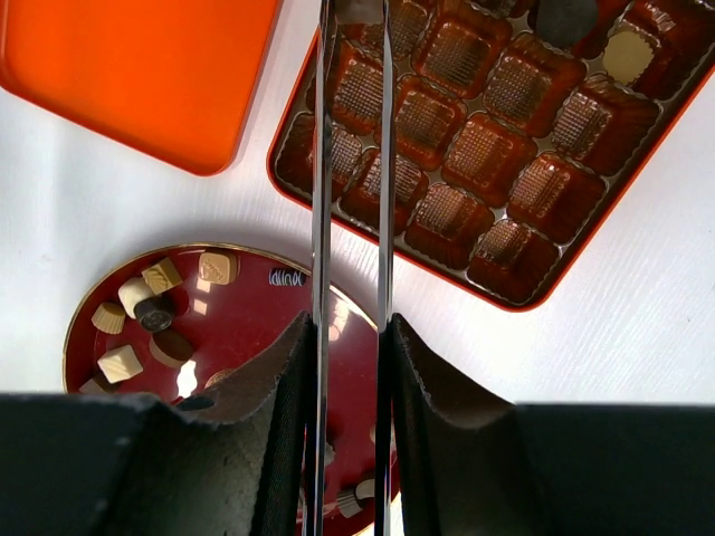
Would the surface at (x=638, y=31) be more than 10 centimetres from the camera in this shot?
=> Yes
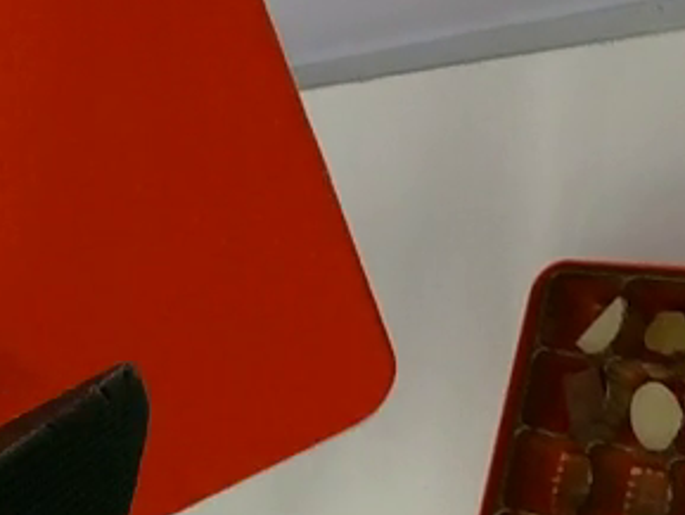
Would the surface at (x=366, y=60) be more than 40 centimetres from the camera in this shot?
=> Yes
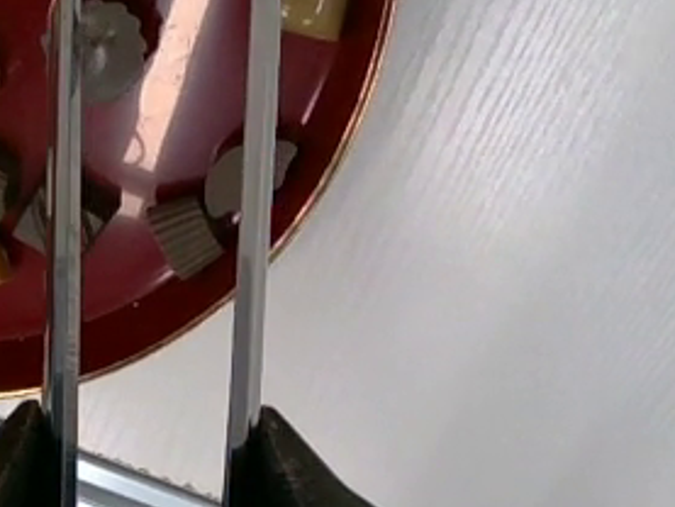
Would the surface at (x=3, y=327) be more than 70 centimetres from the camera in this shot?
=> No
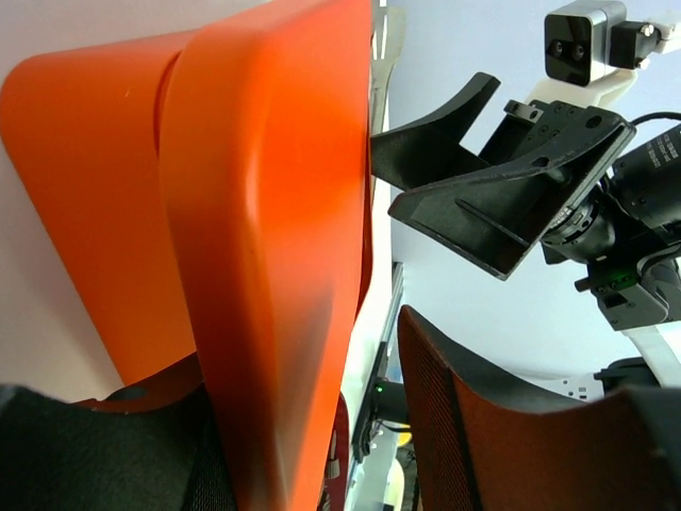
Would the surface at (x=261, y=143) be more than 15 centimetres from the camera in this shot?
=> No
